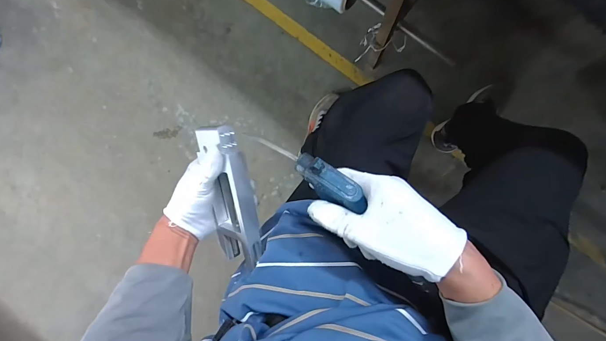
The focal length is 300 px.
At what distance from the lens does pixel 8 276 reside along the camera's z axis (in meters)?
1.055

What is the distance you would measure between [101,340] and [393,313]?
0.934 feet

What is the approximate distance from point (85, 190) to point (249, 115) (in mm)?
612

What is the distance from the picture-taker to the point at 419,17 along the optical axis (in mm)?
911

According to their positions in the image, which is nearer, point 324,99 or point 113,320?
point 113,320

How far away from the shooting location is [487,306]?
0.237 m

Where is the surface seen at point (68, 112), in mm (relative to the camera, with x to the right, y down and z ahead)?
(-778, -192, 1012)

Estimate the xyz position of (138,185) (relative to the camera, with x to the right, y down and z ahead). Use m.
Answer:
(-0.552, 0.049, 1.023)

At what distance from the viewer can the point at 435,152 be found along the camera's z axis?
2.908 ft

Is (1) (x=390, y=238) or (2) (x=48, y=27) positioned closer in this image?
(1) (x=390, y=238)

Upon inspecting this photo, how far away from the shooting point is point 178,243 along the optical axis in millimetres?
380

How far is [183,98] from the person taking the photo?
3.222 ft

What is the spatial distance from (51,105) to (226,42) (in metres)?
0.625

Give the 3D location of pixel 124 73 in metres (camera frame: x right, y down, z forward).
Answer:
(-0.576, -0.315, 0.985)

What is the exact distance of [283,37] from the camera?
92.9 cm

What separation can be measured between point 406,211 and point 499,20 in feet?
2.524

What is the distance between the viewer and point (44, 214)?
1043 millimetres

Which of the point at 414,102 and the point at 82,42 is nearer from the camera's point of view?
the point at 414,102

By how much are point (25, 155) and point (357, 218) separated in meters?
1.267

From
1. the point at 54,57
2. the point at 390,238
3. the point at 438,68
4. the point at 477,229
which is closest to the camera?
the point at 390,238

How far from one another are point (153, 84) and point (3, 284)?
867mm

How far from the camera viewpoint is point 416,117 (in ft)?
1.521

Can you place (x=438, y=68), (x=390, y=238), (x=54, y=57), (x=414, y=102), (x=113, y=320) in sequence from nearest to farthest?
(x=390, y=238), (x=113, y=320), (x=414, y=102), (x=438, y=68), (x=54, y=57)
